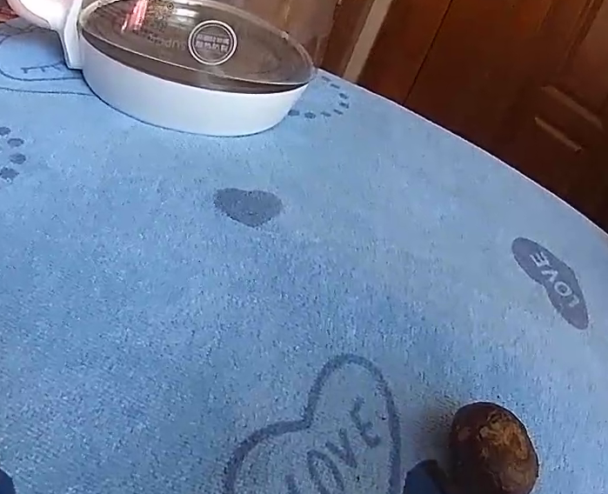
How far into the scene is the brown fruit @ (492, 457), counting from the camera? No need to be exact.
Approx. 7 in.
Point (8, 309) to the brown fruit @ (492, 457), how far? No need to be exact.
Approx. 7 in.
Please determine whether point (192, 247) is closer to the camera than point (8, 309). Answer yes or no.
No.
How much distance separates the camera from point (607, 291)? No need to be exact.
Approx. 14 in.
Am I right that point (312, 458) is closer to the camera than point (76, 20), or not? Answer yes or no.
Yes.
